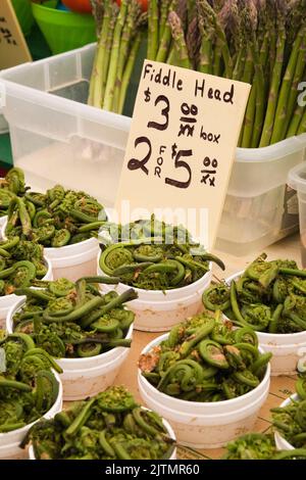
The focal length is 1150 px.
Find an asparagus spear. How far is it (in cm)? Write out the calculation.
Location: (273, 88)
Edge pixels: (264, 146), (283, 20)
Span in pixels = √((283 - 264)² + (146 - 20)²) = 127 px
Real span ≈ 15.1 cm
Distance from the camera = focal length × real span / span in pixels = 1150 × 15.1 / 127 = 136.7 cm
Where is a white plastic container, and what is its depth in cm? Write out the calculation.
Location: (164, 424)
Edge pixels: (29, 452), (174, 435)
Span in pixels = √((174 - 29)² + (452 - 435)²) = 146 px
Real span ≈ 12.4 cm
Distance from the camera = focal length × real span / span in pixels = 1150 × 12.4 / 146 = 97.7 cm
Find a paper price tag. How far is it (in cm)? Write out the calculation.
Location: (182, 146)
Edge pixels: (167, 220), (192, 70)
Span in pixels = √((192 - 167)² + (220 - 70)²) = 152 px
Real span ≈ 16.9 cm
Distance from the camera = focal length × real span / span in pixels = 1150 × 16.9 / 152 = 127.9 cm
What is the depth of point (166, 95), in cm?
130.1
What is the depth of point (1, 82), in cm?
149.4
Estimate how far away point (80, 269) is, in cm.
126.8
